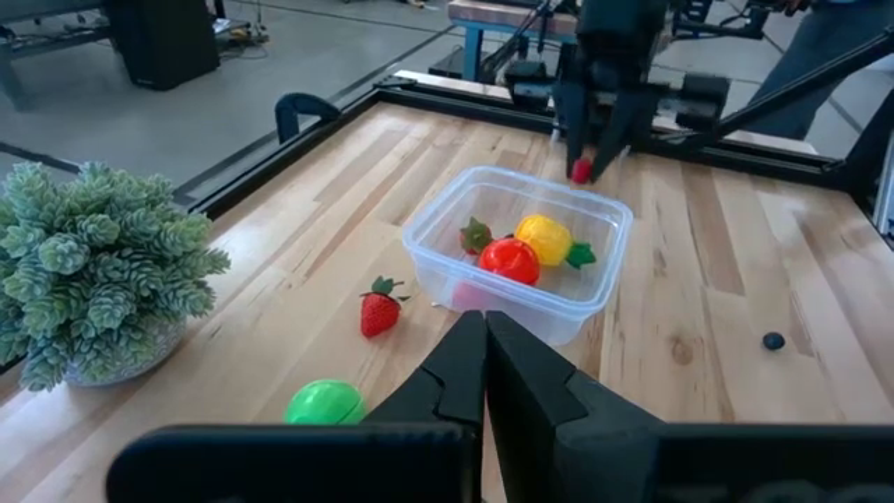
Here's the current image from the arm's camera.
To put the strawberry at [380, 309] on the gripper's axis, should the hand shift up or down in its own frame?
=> Down
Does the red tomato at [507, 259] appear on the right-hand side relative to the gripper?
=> Yep
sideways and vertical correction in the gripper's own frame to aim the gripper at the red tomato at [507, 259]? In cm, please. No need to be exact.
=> Right by 4cm, down by 8cm
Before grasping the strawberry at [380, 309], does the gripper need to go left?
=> Yep
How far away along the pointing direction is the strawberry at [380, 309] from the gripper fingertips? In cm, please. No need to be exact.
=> About 23cm
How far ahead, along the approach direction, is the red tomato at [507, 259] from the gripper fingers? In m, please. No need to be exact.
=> About 0.27m
